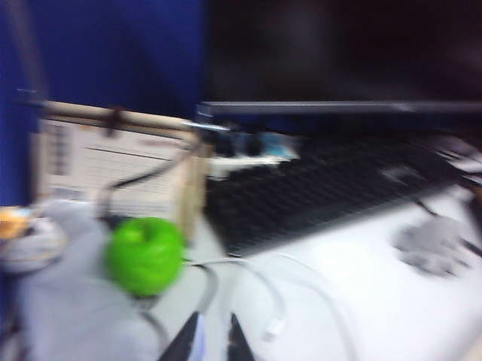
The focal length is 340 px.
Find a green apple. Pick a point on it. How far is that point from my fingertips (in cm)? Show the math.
Where the fingertips would meet: pixel (213, 318), depth ≈ 9.5 cm
Green apple: pixel (144, 252), depth ≈ 33.4 cm
Forward = object depth - fingertip depth = 33.4 - 9.5 = 23.9 cm
Right of the fingertips ≈ -9.1 cm
Down from the fingertips ≈ 3.1 cm
Straight-line distance = sqrt(forward^2 + right^2 + down^2) = sqrt(23.9^2 + (-9.1)^2 + 3.1^2) = 25.8 cm
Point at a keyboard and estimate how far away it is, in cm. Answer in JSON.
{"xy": [265, 206], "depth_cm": 46.3}
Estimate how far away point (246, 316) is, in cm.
37.4
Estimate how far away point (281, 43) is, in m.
0.422
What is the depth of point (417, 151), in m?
0.609
